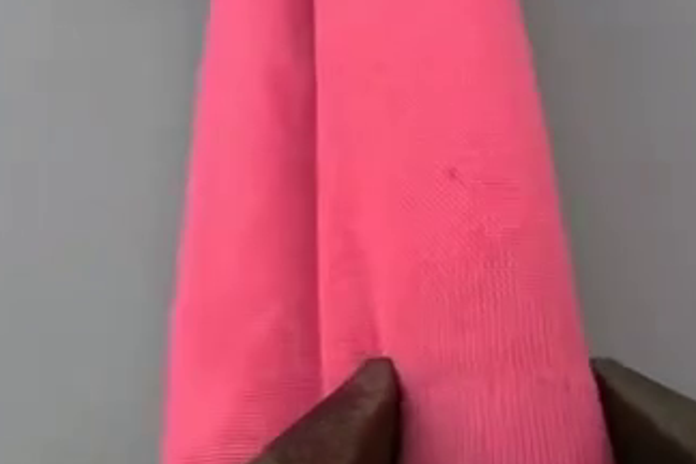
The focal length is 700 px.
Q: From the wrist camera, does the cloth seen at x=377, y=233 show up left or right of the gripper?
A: Left
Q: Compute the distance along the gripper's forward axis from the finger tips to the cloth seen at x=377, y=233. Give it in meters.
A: 0.011 meters
